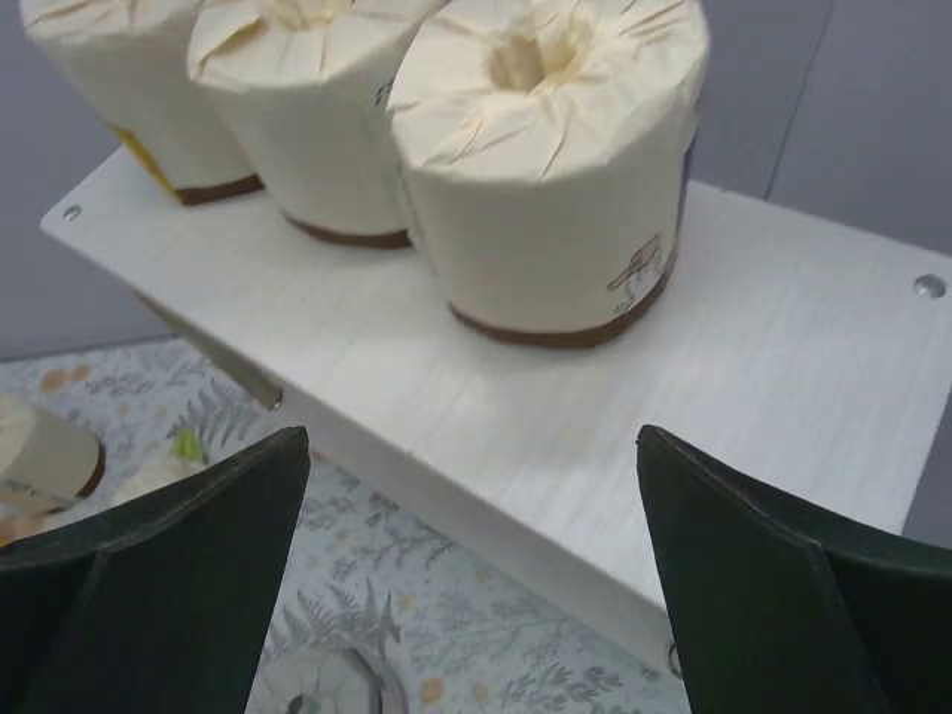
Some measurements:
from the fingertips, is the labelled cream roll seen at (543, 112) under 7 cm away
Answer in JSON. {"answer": false}
